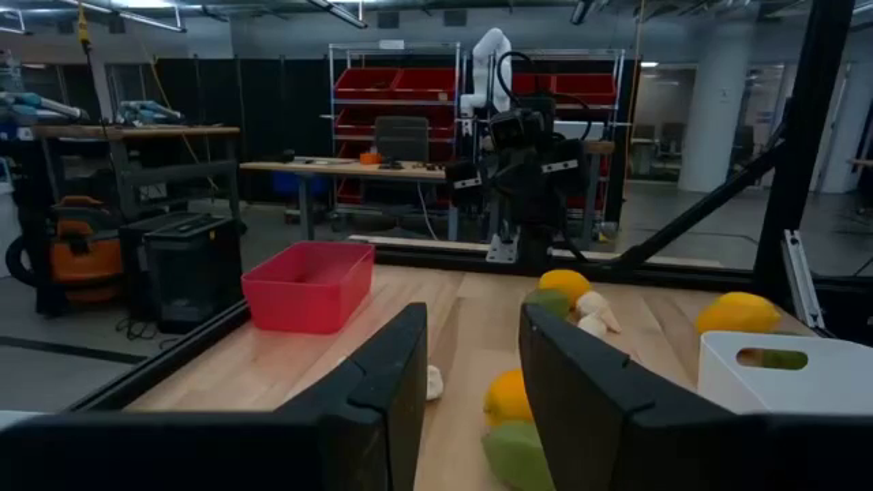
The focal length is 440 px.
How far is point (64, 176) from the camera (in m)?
3.025
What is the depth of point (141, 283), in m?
2.340
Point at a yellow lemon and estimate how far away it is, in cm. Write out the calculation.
Location: (562, 280)
Endpoints: (545, 273), (584, 294)
Apparent span = √((584 − 545)² + (294 − 273)²) = 44 px
Actual span ≈ 5.8 cm
Distance = focal length × actual span ÷ apparent span = 440 × 5.8 ÷ 44 = 58.0 cm
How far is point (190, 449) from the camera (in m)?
0.035
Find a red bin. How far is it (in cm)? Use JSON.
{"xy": [307, 287], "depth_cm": 51.5}
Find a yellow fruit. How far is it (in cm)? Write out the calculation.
Location: (744, 313)
Endpoints: (701, 313), (777, 311)
Apparent span = √((777 − 701)² + (313 − 311)²) = 76 px
Actual span ≈ 8.9 cm
Distance = focal length × actual span ÷ apparent span = 440 × 8.9 ÷ 76 = 51.5 cm
